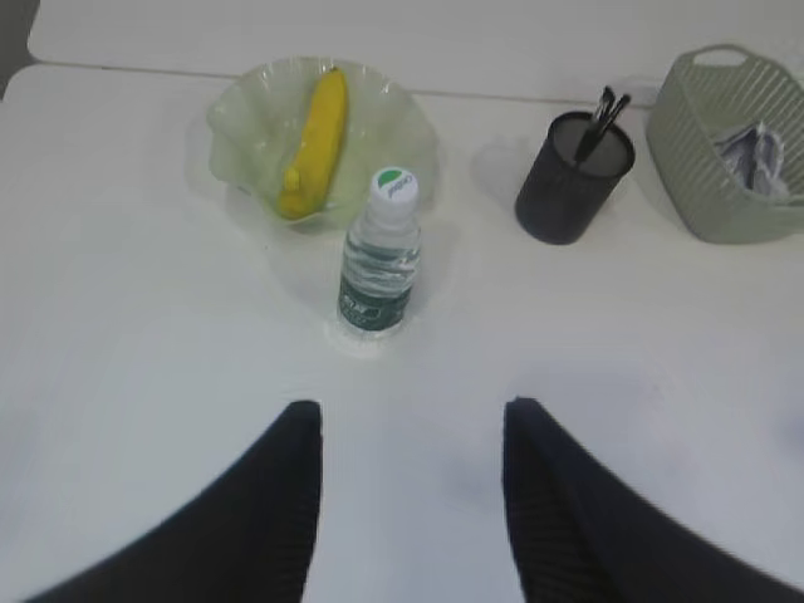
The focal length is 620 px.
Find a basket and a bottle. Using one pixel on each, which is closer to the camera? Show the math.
Basket: pixel (705, 99), depth: about 74.5 cm
Bottle: pixel (383, 239), depth: about 43.6 cm
Compare the depths: 43.6 < 74.5
Closer: bottle
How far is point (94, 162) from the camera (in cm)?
60.3
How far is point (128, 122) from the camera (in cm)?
63.6
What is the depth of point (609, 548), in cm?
7.1
